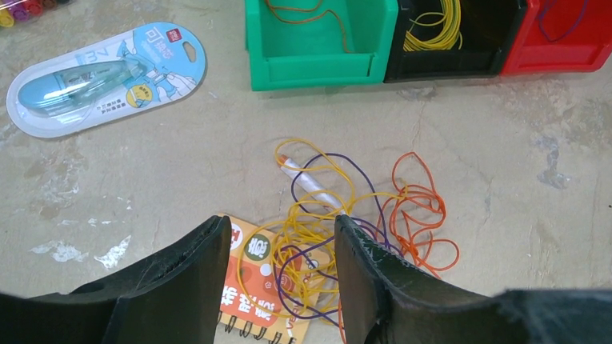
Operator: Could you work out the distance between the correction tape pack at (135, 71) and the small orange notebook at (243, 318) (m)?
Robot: 0.229 meters
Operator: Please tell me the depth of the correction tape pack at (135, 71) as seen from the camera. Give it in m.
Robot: 0.301 meters
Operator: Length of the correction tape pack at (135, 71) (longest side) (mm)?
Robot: 169 millimeters
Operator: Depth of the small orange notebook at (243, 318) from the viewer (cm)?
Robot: 27.1 centimeters
